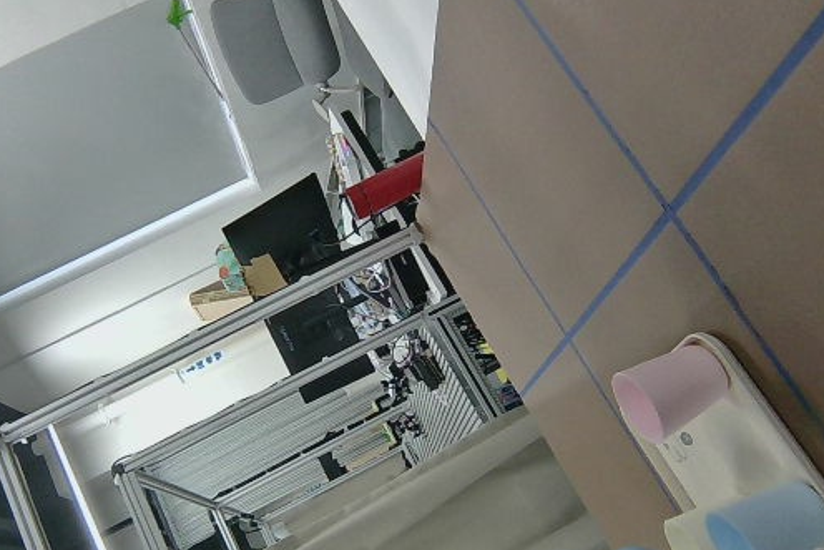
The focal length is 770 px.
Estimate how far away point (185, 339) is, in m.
1.511
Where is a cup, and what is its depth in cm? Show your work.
Pixel: (663, 391)
Edge pixels: (623, 415), (721, 366)
Size in pixels = sqrt((721 - 623)^2 + (415 - 366)^2) = 110 px
Actual size: about 10.1 cm
Depth = focal length * actual size / size in pixels = 770 * 10.1 / 110 = 70.7 cm
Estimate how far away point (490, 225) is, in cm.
114.2
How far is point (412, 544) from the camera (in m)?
1.941
